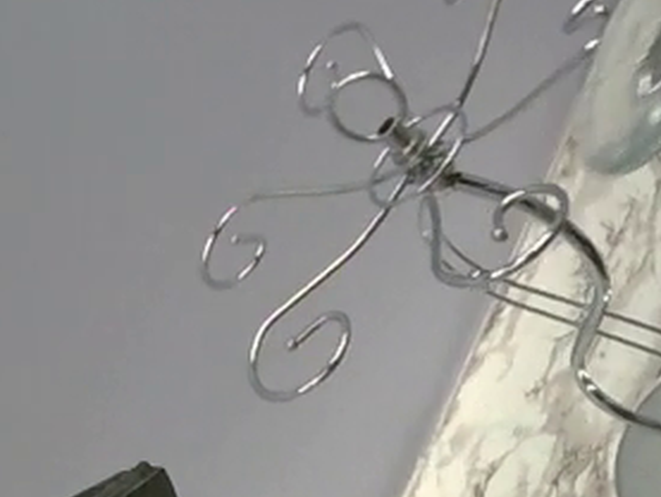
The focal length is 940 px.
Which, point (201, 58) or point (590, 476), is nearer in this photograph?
point (590, 476)

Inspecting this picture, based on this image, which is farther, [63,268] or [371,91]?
[371,91]

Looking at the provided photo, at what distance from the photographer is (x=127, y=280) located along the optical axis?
66.6 cm

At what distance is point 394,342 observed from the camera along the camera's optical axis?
2.622 ft

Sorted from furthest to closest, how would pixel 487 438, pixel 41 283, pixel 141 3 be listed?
pixel 487 438 > pixel 141 3 > pixel 41 283

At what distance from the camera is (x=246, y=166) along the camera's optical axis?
28.46 inches

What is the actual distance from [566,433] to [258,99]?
0.34 metres

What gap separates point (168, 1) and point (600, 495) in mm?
458

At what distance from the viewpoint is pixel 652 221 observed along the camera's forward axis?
76.0 cm

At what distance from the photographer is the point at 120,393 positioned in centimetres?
65.9

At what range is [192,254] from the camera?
695 millimetres

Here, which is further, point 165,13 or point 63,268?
point 165,13

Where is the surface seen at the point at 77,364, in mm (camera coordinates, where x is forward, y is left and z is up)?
(643, 164, -78)

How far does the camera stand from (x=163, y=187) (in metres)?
0.68

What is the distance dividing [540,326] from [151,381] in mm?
323

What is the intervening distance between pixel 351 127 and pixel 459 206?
0.13m

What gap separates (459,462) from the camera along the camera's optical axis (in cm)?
75.7

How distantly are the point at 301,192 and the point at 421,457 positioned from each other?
0.818 feet

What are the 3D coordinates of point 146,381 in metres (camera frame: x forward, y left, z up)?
(0.670, 0.126, -0.093)

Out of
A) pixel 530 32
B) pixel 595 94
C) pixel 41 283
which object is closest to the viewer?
pixel 595 94

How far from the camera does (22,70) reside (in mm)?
634

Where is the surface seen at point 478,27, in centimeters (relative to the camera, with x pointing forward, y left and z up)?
(86.7, -13.5, 19.8)

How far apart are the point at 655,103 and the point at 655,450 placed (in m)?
0.51
